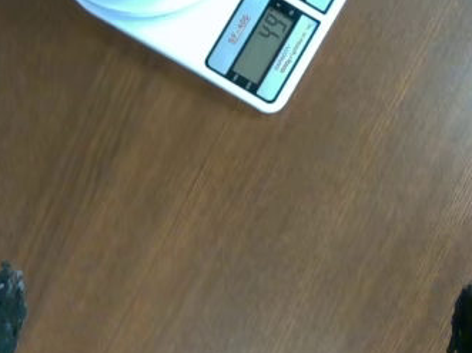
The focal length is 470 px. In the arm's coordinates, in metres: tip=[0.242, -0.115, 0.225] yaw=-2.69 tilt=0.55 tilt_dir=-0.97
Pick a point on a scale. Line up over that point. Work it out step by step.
Scale: pixel (237, 19)
Where the gripper would land: (273, 218)
Offset right in the image ≈ -0.024 m
Offset up in the image ≈ 0.137 m
Image right, in the arm's axes = (cos(yaw), sin(yaw)) = (cos(-2.69), sin(-2.69)) = (-0.900, -0.436)
Image up, in the arm's axes = (-sin(yaw), cos(yaw)) = (0.436, -0.900)
Move = offset right × image right + offset up × image up = -0.024 × (-0.900, -0.436) + 0.137 × (0.436, -0.900) = (0.081, -0.113) m
Target = tip + move = (0.242, -0.115) + (0.081, -0.113) = (0.323, -0.228) m
Distance to move = √(0.081² + (-0.113)²) = 0.139 m
Lined up to begin with (within 0.02 m)? 0.139 ≥ 0.02, so no
